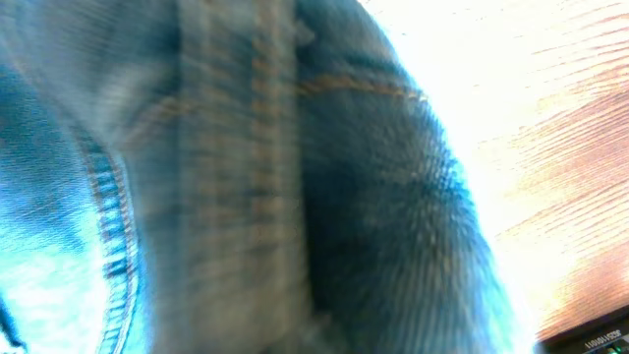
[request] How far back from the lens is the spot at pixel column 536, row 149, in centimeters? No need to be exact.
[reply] Estimated at 25 cm.
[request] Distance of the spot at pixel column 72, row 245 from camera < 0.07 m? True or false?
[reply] false
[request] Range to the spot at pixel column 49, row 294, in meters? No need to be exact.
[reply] The spot at pixel column 49, row 294 sits about 0.17 m away.
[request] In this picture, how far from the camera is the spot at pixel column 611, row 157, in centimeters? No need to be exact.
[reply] Depth: 27 cm.
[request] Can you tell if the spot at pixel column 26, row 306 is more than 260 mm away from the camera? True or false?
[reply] false
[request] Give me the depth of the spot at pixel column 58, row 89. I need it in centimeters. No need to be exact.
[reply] Around 13 cm.
